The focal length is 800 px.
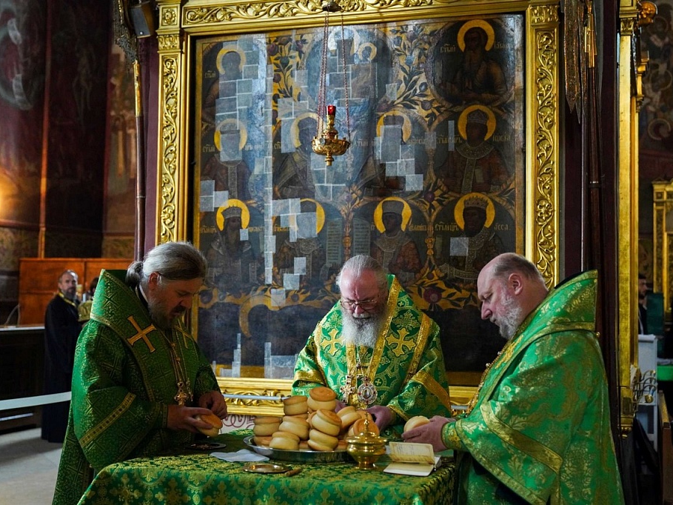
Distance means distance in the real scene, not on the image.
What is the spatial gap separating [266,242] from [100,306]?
6.81 feet

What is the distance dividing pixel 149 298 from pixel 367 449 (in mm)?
1104

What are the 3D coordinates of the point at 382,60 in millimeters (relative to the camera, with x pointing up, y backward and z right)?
(1174, -4903, 280)

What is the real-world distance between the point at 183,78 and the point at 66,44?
367 inches

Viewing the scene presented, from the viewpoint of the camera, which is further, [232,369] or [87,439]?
[232,369]

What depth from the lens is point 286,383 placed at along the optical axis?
494 cm

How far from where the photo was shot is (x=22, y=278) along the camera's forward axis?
1261 cm

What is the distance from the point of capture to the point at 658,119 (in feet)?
41.2

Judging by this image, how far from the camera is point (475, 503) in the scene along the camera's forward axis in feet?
8.84

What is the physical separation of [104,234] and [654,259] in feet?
30.3

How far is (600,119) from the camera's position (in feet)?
13.8

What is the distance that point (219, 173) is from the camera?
5194 millimetres

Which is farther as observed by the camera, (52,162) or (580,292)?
(52,162)

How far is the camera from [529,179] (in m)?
4.56

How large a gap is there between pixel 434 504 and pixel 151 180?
347cm

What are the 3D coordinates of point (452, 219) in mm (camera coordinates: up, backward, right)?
(194, -4739, 686)

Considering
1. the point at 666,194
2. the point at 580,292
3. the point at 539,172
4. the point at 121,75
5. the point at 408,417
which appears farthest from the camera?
the point at 121,75

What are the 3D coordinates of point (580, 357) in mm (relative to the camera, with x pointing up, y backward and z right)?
(-345, -2644, 804)

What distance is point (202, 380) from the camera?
3411 mm

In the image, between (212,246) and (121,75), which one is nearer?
(212,246)

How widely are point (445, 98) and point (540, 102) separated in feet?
1.83

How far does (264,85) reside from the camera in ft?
16.8

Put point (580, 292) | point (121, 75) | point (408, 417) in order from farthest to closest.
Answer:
point (121, 75) > point (408, 417) > point (580, 292)
